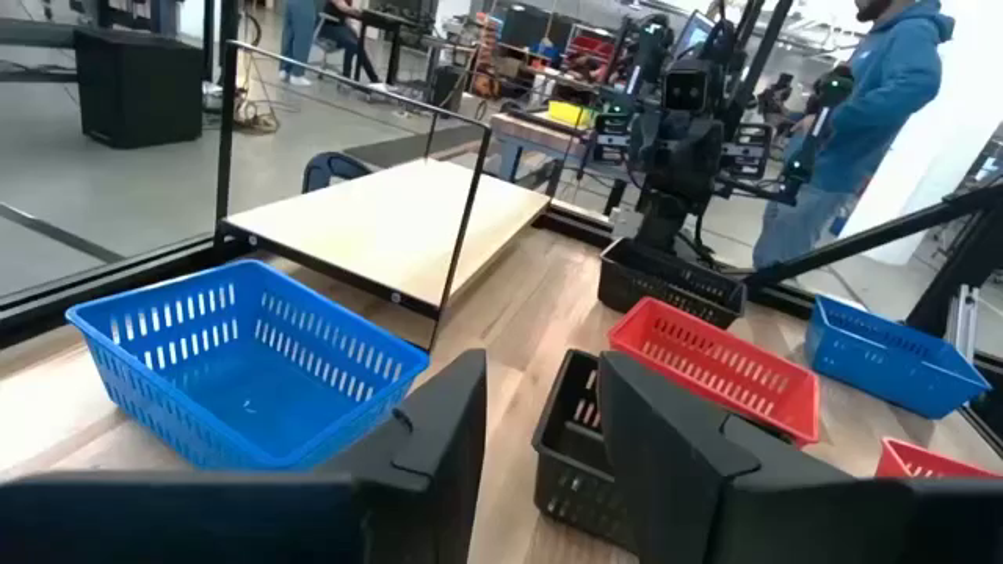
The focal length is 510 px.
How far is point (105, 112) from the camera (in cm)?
288.5
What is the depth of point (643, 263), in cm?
63.2
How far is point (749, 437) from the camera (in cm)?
6.7
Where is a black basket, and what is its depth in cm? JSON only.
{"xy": [575, 495], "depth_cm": 27.4}
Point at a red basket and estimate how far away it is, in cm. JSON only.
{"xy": [718, 365], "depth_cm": 43.8}
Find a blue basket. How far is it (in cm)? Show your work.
Pixel: (245, 367)
Opposite edges: (181, 455), (282, 274)
Size in the image = √((282 − 181)² + (455 − 274)²) = 207 px
True size ≈ 12.4 cm
Depth = focal length × true size / size in the image = 510 × 12.4 / 207 = 30.6 cm
